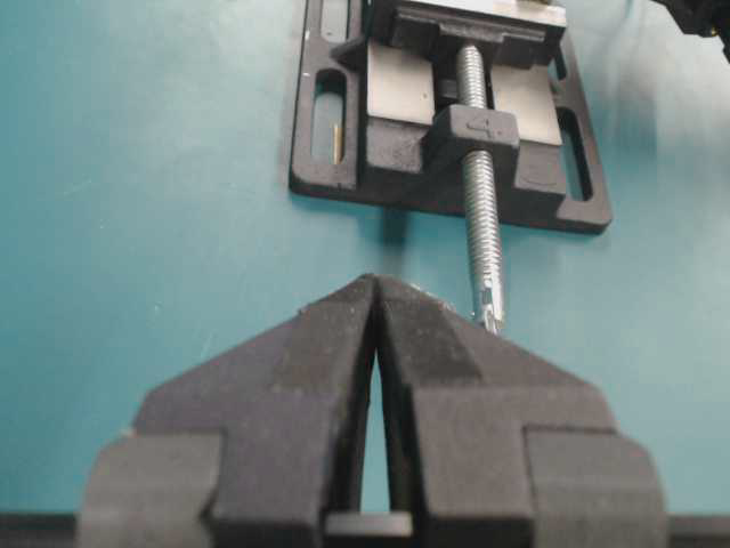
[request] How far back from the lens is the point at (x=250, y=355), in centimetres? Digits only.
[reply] 9.7
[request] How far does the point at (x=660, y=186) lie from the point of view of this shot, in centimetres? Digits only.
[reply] 40.6
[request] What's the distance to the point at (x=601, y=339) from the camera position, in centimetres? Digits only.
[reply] 33.7
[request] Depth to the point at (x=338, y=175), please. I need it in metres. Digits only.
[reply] 0.351
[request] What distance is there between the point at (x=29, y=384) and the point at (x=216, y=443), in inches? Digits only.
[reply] 9.0
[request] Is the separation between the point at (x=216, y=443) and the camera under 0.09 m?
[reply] yep
